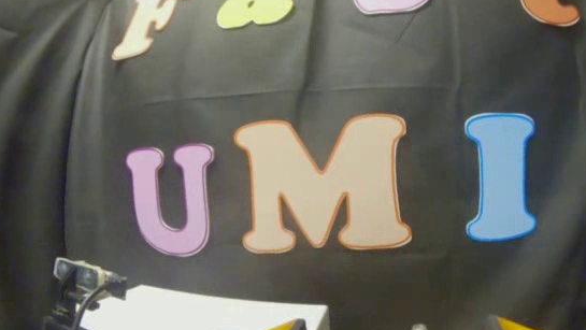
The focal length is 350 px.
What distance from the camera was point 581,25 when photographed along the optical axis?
0.534m

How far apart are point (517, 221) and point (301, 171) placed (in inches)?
17.58

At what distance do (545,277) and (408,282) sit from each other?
289mm

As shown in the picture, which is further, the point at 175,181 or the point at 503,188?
the point at 175,181

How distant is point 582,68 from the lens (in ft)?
1.737

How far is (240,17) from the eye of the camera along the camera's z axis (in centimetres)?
82.2

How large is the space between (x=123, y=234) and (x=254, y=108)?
1.664 ft

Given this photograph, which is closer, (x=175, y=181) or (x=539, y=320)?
(x=539, y=320)

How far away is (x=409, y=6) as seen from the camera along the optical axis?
684 mm

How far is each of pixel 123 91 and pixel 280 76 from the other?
0.477 m

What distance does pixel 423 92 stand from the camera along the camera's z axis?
2.098 ft

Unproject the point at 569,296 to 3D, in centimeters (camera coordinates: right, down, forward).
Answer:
(55.9, 32.2, 49.9)

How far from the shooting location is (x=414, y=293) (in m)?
0.597

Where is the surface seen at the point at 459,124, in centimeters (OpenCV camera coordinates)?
(32.0, -9.5, 60.9)

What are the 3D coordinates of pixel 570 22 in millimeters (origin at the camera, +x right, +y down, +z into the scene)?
(608, -405, 542)

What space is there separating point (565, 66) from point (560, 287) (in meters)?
0.559

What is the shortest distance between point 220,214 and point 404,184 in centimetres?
39.5

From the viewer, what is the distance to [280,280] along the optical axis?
677 millimetres

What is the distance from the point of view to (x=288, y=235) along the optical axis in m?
0.681

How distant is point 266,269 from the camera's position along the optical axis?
0.689 m

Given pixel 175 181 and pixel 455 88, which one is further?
pixel 175 181
